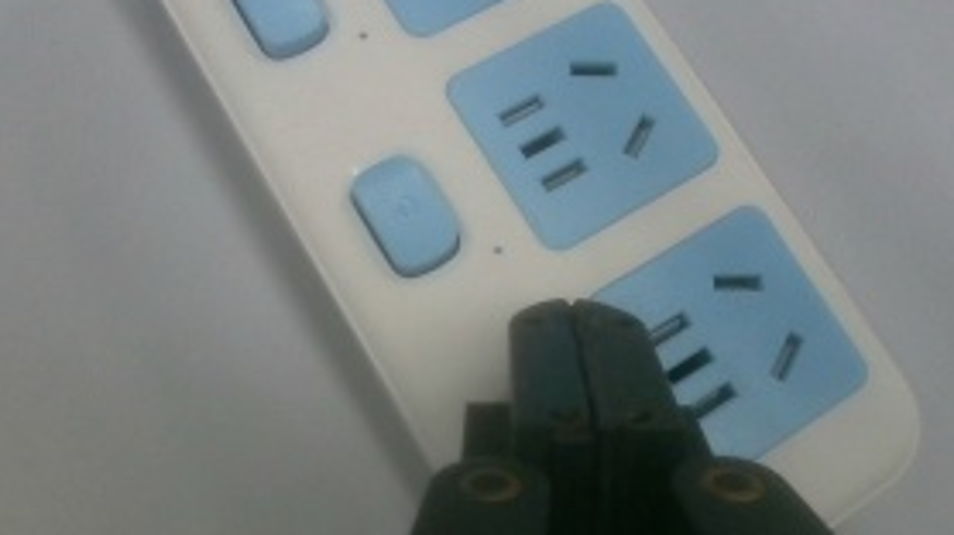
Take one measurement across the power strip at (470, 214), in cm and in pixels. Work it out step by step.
Physical size ≈ 6.9 cm
Opposite edges: (339, 302), (687, 70)
Size in the image = sqrt((687 - 339)^2 + (302 - 70)^2) = 418 px
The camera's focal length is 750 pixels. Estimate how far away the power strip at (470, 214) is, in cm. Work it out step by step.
Depth = focal length * physical size / size in the image = 750 * 6.9 / 418 = 12.4 cm
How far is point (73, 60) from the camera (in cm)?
14.8
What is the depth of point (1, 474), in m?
0.13
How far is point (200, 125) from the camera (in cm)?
14.7
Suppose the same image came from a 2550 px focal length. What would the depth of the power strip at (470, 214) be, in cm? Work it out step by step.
Depth = focal length * physical size / size in the image = 2550 * 6.9 / 418 = 42.1 cm
